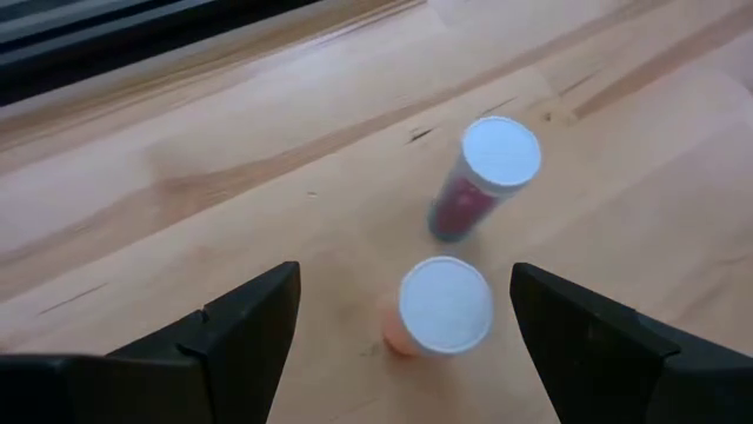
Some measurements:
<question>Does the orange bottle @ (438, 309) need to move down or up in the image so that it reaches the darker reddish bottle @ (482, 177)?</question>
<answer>Up.</answer>
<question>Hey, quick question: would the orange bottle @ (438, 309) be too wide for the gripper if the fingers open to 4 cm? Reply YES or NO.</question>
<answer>NO.</answer>
